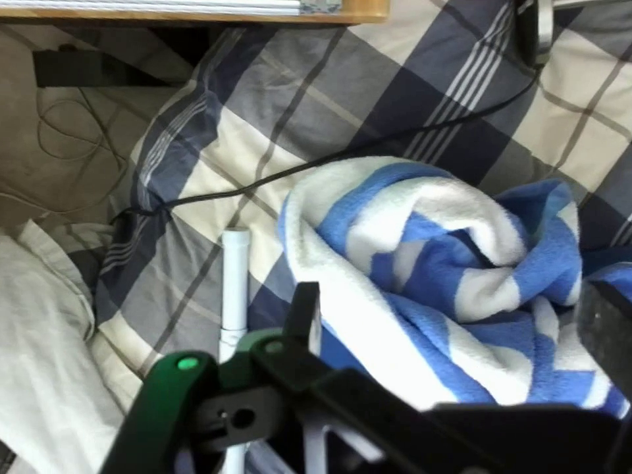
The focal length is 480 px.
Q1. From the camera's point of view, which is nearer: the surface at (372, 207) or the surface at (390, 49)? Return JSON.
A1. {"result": "surface at (372, 207)"}

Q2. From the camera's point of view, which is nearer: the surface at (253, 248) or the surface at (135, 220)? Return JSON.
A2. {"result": "surface at (253, 248)"}

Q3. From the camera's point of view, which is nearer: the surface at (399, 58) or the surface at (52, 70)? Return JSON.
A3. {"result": "surface at (399, 58)"}

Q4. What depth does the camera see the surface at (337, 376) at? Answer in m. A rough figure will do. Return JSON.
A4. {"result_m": 0.10}

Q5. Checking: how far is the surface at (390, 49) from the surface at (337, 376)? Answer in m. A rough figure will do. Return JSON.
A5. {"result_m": 0.51}

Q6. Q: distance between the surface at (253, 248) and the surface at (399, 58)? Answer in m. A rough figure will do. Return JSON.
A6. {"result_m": 0.28}

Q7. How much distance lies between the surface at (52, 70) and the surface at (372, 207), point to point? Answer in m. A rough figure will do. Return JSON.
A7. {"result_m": 0.95}

